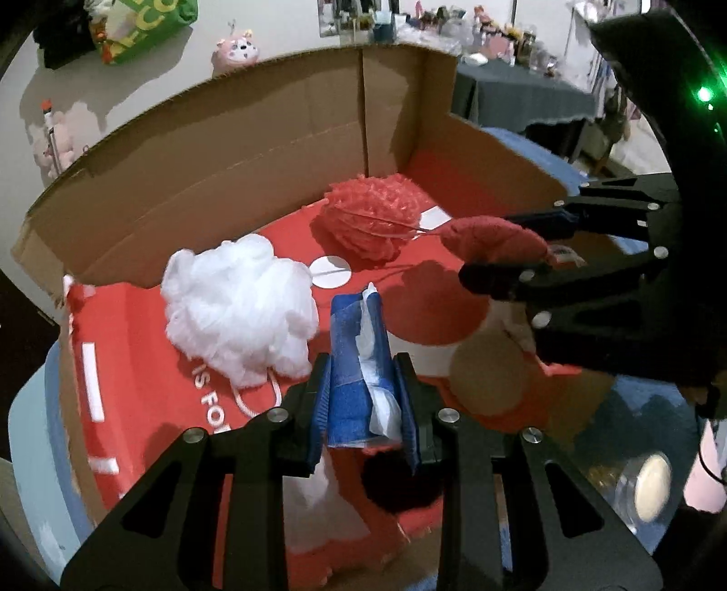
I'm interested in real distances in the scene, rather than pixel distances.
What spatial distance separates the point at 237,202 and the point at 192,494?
0.672 feet

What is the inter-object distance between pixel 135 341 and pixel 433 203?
27.9cm

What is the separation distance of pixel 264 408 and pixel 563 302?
0.161 meters

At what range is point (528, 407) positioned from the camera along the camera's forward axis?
14.1 cm

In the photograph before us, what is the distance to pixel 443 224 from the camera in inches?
9.15

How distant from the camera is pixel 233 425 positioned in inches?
5.66

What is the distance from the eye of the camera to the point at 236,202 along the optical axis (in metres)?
0.201

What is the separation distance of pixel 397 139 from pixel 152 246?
23.7 cm

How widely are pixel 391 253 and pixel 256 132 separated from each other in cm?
13.4

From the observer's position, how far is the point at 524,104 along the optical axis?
2.100ft

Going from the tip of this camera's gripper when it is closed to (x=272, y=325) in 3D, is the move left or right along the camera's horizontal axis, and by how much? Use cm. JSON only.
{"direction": "left", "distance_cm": 4.1}

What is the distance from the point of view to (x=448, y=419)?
75 millimetres

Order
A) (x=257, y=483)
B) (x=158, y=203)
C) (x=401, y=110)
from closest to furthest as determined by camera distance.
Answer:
1. (x=257, y=483)
2. (x=158, y=203)
3. (x=401, y=110)

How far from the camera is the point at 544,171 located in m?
0.158

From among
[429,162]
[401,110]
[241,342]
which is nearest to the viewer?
[241,342]

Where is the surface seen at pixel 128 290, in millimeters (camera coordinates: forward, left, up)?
(173, 192, 0)

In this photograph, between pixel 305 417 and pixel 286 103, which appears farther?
pixel 286 103

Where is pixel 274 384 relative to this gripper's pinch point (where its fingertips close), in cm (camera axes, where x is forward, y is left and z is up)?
(2.6, 5.2, -2.2)

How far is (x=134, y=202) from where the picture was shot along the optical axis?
5.62 inches

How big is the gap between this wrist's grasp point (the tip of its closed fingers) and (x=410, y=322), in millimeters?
62

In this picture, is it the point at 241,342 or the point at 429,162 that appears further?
the point at 429,162

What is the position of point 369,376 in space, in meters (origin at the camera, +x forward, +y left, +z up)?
(0.107, -0.003, -0.034)

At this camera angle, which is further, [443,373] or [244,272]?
[443,373]

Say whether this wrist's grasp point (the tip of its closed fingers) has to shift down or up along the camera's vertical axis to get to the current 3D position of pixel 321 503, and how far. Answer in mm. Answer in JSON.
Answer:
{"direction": "down", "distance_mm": 81}

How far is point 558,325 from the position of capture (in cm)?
7.5

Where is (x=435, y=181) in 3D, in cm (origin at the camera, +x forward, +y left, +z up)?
(25.2, -7.3, 10.6)

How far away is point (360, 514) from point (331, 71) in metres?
0.283
